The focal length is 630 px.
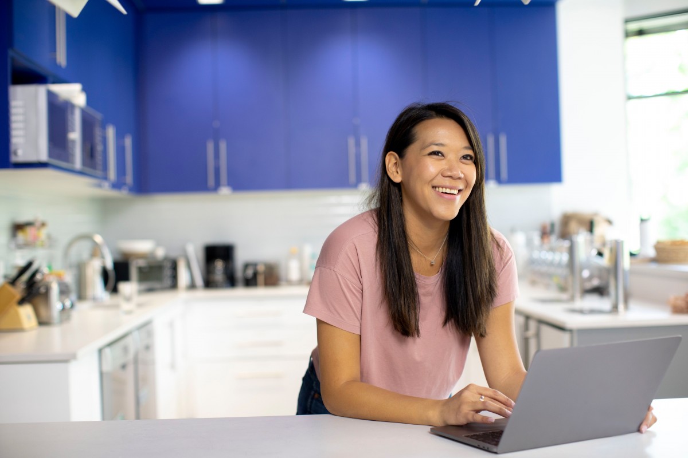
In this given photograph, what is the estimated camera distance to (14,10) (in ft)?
7.62

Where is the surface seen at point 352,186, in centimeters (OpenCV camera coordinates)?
(6, -28, 417)

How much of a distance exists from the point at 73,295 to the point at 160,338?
487 mm

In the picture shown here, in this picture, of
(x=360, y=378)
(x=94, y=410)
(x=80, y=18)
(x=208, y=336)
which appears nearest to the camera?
(x=360, y=378)

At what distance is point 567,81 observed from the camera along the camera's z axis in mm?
4379

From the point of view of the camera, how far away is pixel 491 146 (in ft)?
13.8

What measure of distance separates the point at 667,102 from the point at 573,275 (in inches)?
71.1

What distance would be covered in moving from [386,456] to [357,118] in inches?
134

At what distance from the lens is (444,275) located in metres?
1.50

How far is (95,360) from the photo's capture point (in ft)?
7.38

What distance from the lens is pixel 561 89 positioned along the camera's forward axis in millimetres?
4383

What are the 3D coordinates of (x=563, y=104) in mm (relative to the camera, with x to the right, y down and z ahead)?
(1527, -866, 4391)

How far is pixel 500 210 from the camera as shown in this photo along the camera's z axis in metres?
4.51

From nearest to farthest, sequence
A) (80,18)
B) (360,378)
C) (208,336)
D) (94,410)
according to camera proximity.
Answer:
(360,378) → (94,410) → (80,18) → (208,336)

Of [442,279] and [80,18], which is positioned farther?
[80,18]

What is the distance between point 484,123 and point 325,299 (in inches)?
124

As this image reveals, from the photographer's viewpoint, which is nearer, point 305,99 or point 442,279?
point 442,279

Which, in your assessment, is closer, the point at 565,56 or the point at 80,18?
the point at 80,18

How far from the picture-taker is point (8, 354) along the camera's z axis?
1990mm

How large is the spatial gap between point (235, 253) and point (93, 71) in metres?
1.68

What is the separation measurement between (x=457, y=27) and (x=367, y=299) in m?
3.25

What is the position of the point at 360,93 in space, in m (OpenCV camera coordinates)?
(0.11, -0.90, 4.18)

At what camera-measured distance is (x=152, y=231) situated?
14.6ft
